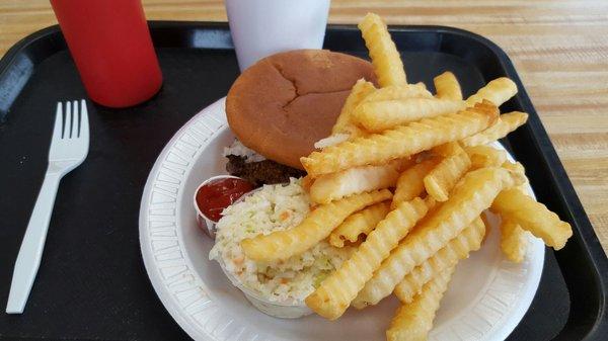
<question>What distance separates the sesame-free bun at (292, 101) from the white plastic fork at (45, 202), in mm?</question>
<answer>~157 mm</answer>
